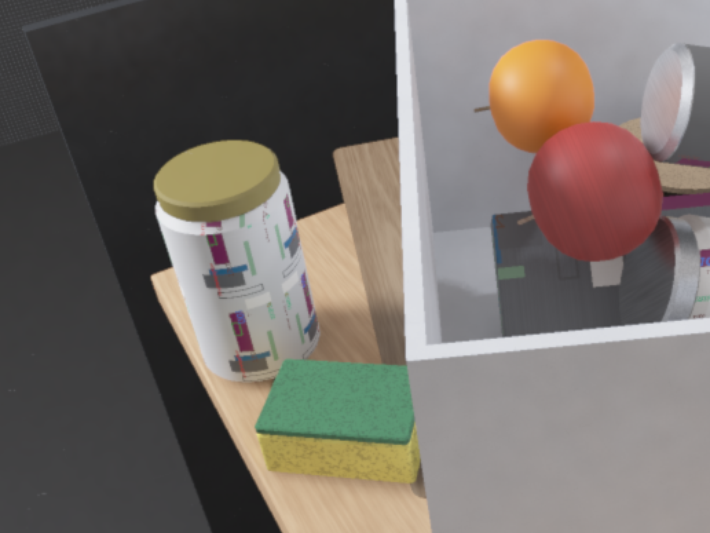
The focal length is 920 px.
### What distance separates the jar at (237, 258) from the spot at pixel (480, 8)?
approx 250 mm

### Depth of the jar at (237, 258) from the viewer?
I'd estimate 587 mm.

### How far is the sponge at (340, 422) from me, looking through this camera?
Looks like 556 mm.

### How far away from the viewer does the spot at pixel (630, 115) sit?
About 698 mm.

### For this photo, is the spot at pixel (405, 7) or the spot at pixel (439, 277) closer to the camera?
It looks like the spot at pixel (405, 7) is nearer.

### What depth does the camera see the spot at pixel (438, 103) at?
Maybe 698 mm.

### Please give distance of the sponge at (340, 422) from the spot at pixel (630, 115).
Looks like 336 mm.

